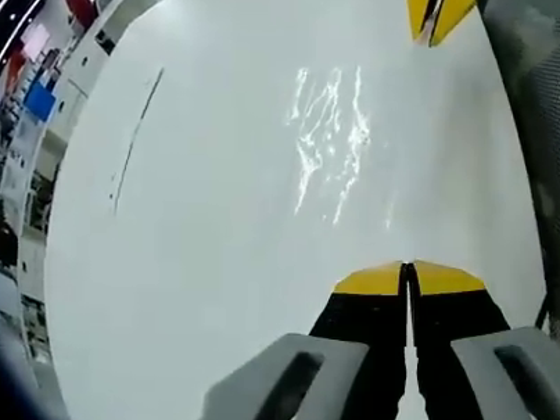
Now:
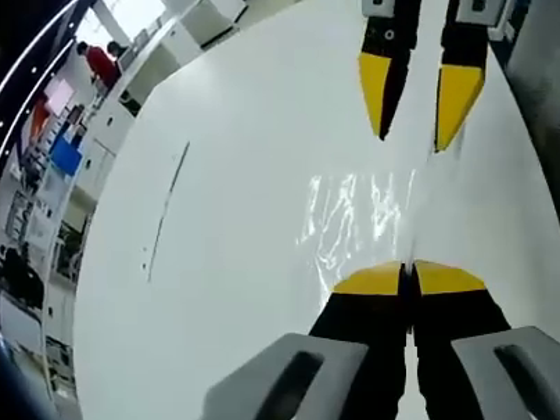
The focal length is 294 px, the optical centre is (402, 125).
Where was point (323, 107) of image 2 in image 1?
[300, 36]
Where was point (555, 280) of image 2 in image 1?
[517, 220]
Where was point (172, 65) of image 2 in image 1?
[150, 1]
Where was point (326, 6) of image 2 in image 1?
out of view
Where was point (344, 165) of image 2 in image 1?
[315, 91]
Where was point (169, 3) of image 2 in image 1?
out of view
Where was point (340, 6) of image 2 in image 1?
out of view
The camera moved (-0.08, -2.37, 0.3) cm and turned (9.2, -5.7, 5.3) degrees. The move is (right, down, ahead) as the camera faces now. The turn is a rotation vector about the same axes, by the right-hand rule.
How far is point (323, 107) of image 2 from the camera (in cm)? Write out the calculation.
Match in image 1: (300, 36)
Lens distortion: too large to triangulate
Estimated depth ≈ 40.4 cm
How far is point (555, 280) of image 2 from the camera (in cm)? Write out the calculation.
Match in image 1: (517, 220)
Lens distortion: too large to triangulate
Estimated depth ≈ 18.3 cm
